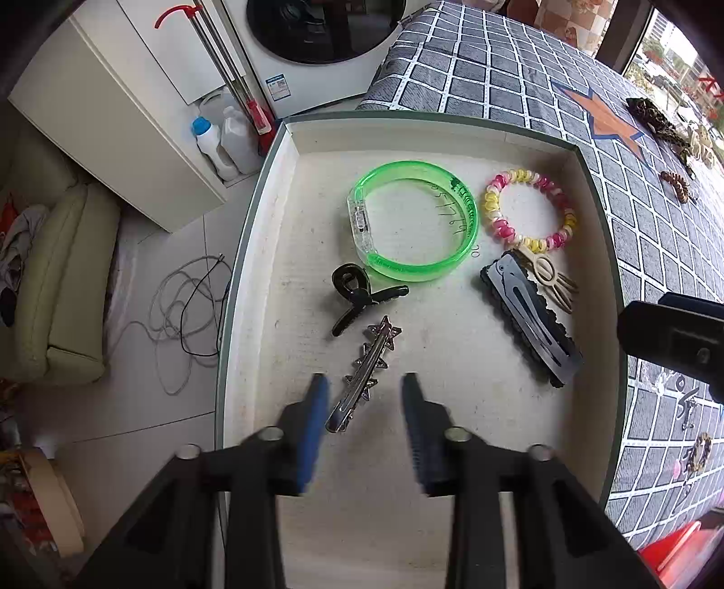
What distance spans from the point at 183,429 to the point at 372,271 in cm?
90.6

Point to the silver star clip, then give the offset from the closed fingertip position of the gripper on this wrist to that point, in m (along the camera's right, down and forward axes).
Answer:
(364, 374), offset (0.000, -0.002, 0.007)

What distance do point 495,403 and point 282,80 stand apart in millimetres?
1089

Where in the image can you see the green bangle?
(412, 222)

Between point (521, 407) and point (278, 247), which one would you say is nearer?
point (521, 407)

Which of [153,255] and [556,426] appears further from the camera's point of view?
[153,255]

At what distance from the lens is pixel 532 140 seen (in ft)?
0.466

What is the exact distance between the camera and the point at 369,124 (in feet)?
0.513

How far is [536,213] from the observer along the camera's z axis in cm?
15.5

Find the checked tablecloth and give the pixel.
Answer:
(512, 77)

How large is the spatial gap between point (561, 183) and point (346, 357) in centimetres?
19.6

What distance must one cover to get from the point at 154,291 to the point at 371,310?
1.028m

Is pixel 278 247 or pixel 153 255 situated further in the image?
pixel 153 255

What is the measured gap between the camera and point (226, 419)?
0.119m

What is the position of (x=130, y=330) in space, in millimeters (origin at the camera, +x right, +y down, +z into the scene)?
(-906, 82, 794)

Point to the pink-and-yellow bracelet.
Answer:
(530, 211)

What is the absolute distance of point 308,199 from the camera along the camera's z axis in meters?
0.173

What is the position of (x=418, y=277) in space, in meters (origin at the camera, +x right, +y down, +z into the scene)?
(0.028, -0.017, 0.144)

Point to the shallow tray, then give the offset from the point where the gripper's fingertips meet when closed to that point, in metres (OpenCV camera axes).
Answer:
(254,254), offset (-0.062, -0.065, 0.015)

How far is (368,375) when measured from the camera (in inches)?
5.42

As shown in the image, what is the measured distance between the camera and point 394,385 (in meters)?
0.141

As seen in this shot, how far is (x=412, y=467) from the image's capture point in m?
0.130
